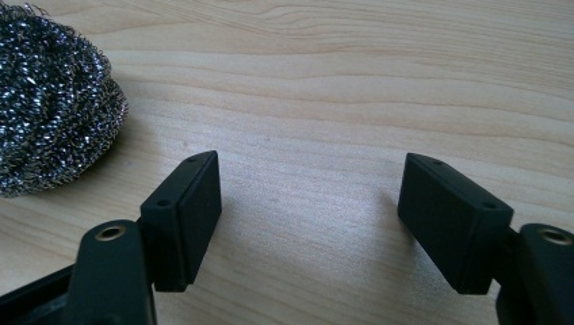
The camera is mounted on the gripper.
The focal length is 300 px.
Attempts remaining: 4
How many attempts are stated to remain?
4 attempts
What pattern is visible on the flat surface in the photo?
The surface has a light wood-grain pattern of wavy lines.
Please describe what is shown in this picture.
The picture shows two black gripper fingers held apart above a pale wooden-looking surface, with a shiny steel scourer partly visible at the upper left.
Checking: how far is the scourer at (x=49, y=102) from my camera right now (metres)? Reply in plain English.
Maybe 0.082 meters.
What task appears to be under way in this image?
The open gripper appears to be preparing to pick up the steel scourer.
